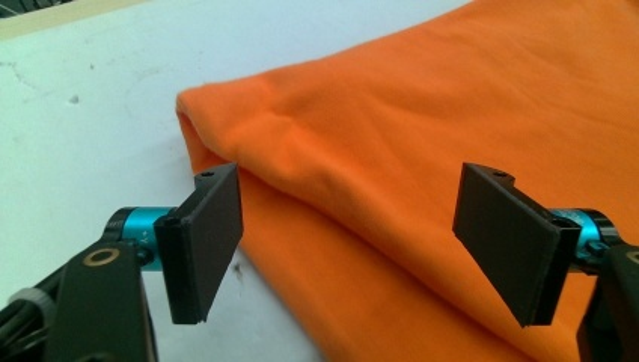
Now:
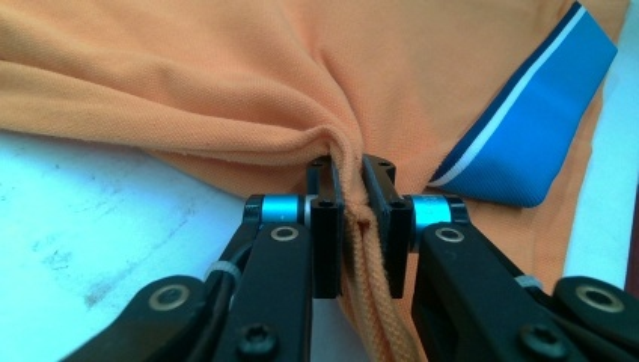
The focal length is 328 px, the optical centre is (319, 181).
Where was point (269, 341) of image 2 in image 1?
on the gripper
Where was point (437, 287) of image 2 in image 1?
on the gripper
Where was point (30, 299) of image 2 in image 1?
out of view
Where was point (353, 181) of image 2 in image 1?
out of view
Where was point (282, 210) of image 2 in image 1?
moved
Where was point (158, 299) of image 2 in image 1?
on the gripper
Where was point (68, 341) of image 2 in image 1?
out of view
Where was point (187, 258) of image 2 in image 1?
out of view
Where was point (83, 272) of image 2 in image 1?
out of view
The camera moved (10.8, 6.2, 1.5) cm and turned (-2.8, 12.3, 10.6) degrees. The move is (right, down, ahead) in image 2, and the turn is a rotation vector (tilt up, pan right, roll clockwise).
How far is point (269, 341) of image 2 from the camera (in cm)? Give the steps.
Match in image 1: it moves with the camera, so can't triangulate
Estimated depth ≈ 4.7 cm
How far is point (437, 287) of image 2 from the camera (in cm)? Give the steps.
Match in image 1: it moves with the camera, so can't triangulate
Estimated depth ≈ 6.7 cm
